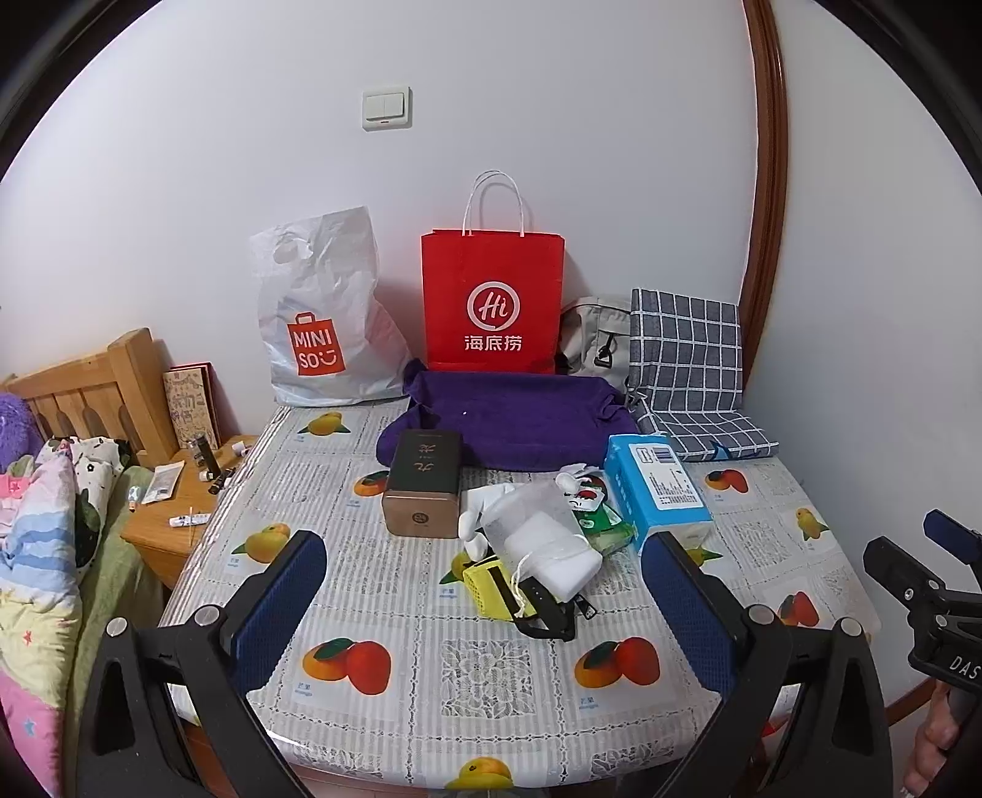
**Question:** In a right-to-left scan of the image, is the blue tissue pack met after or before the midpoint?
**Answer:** Before.

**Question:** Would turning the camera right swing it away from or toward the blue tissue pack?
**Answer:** Toward.

